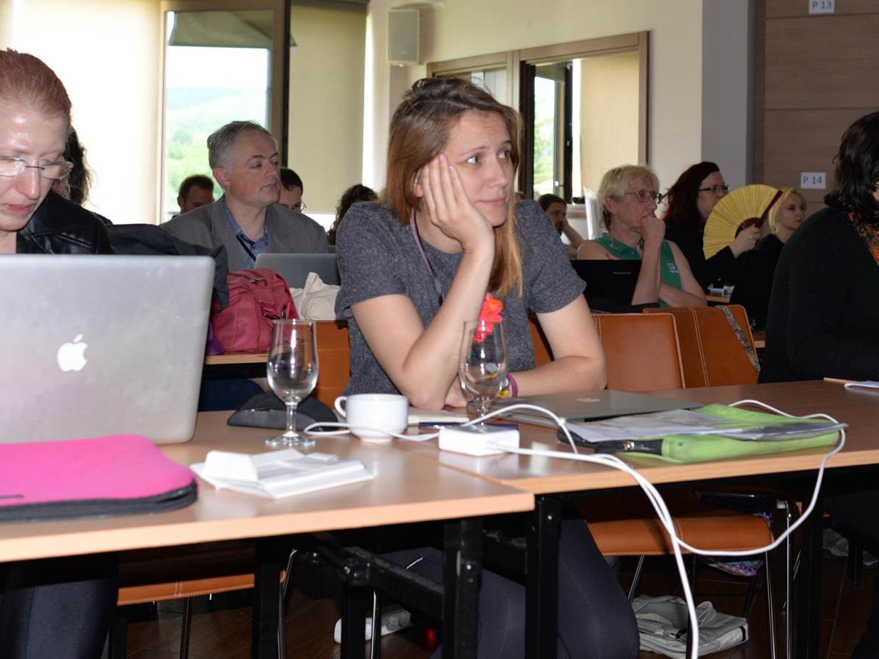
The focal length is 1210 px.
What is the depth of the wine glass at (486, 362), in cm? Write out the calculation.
Opposite edges: (479, 319), (479, 416)
Real size ≈ 13.9 cm
Size in pixels = 416 - 319 = 97 px
Depth = focal length · real size / size in pixels = 1210 · 13.9 / 97 = 173.4 cm
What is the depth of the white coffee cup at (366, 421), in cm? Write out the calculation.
Opposite edges: (334, 408), (409, 408)
Real size ≈ 10.6 cm
Size in pixels = 409 - 334 = 75 px
Depth = focal length · real size / size in pixels = 1210 · 10.6 / 75 = 171.0 cm
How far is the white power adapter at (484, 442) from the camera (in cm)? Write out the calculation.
Opposite edges: (438, 441), (520, 438)
Real size ≈ 11.0 cm
Size in pixels = √((520 - 438)² + (441 - 438)²) = 82 px
Depth = focal length · real size / size in pixels = 1210 · 11.0 / 82 = 162.3 cm
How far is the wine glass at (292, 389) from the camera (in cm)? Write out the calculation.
Opposite edges: (293, 319), (291, 449)
Real size ≈ 17.5 cm
Size in pixels = √((293 - 291)² + (449 - 319)²) = 130 px
Depth = focal length · real size / size in pixels = 1210 · 17.5 / 130 = 162.9 cm
